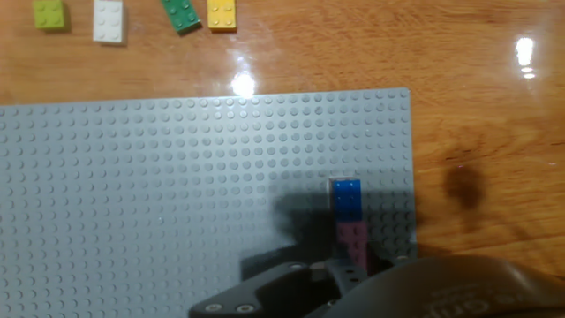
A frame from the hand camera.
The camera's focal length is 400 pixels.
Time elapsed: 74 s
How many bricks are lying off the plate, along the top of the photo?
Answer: Four
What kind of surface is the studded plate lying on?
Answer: A shiny wooden surface
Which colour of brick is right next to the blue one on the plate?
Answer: Pink
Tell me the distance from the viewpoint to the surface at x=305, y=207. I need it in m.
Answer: 0.257 meters.
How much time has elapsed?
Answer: 74 s
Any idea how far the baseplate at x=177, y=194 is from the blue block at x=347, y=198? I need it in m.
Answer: 0.106 meters.
